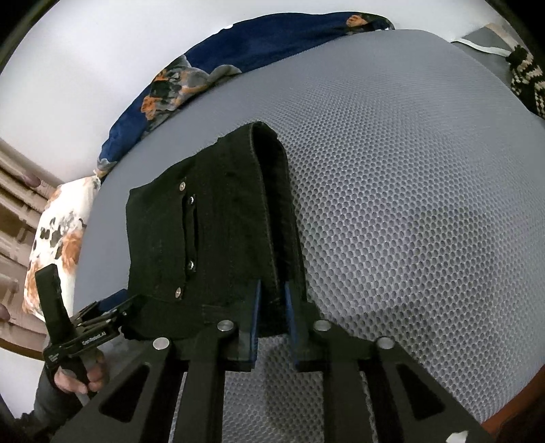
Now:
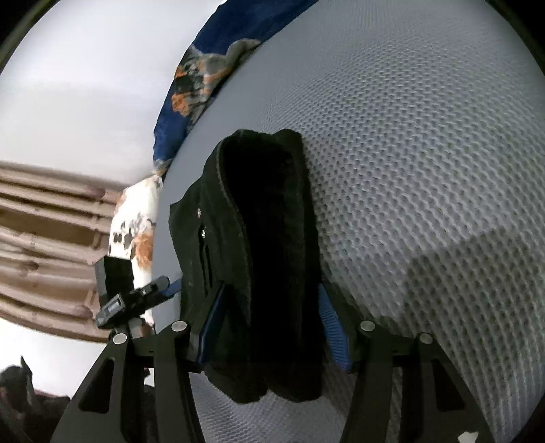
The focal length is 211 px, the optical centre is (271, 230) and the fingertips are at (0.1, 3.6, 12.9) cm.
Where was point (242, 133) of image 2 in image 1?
[263, 123]
